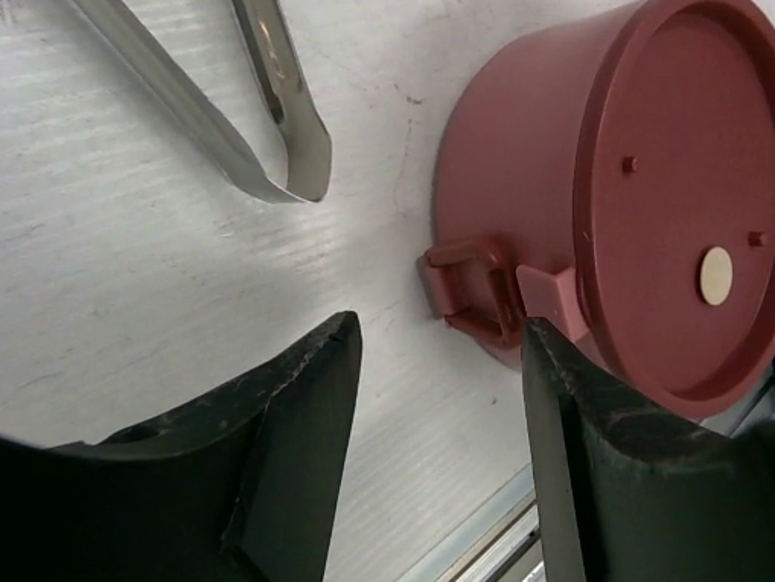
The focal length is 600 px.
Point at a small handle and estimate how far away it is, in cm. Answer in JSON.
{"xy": [500, 331], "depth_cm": 19.5}
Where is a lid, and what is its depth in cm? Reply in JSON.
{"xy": [693, 180], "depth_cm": 21.1}
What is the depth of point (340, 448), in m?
0.128
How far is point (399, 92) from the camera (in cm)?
20.1
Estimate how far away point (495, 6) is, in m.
0.225
